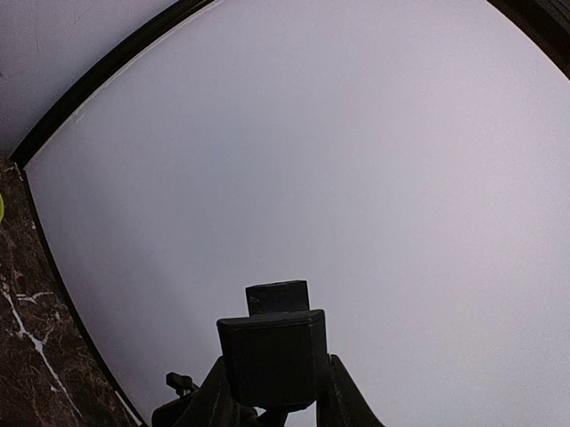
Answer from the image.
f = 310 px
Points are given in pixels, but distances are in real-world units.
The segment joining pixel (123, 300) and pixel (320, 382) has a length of 15.7 inches.
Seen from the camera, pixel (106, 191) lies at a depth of 16.8 inches.
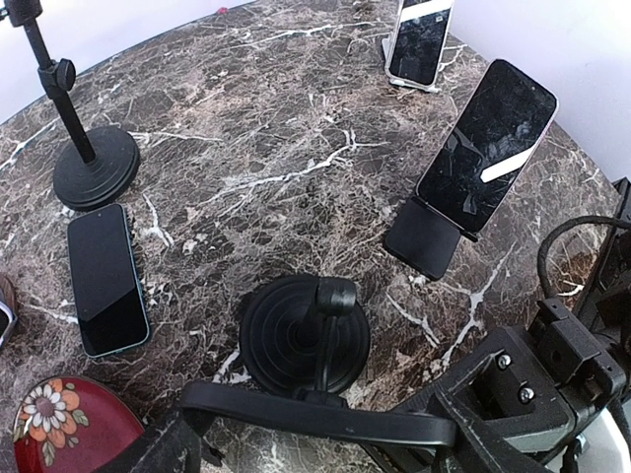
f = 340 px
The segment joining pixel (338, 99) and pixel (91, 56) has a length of 16.2 inches.
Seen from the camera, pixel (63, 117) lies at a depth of 9.9 inches.
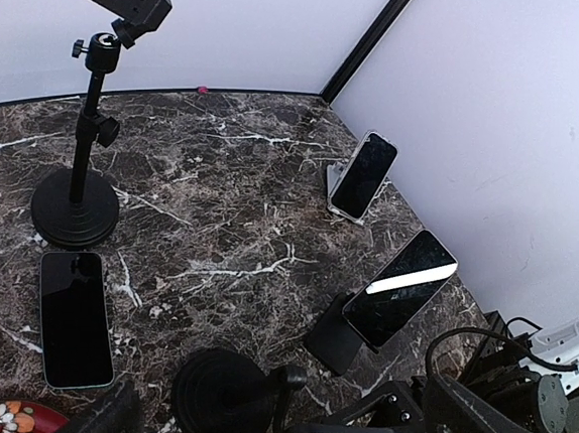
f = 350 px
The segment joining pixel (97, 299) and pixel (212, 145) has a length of 12.7 inches.
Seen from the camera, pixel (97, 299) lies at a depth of 12.3 inches.
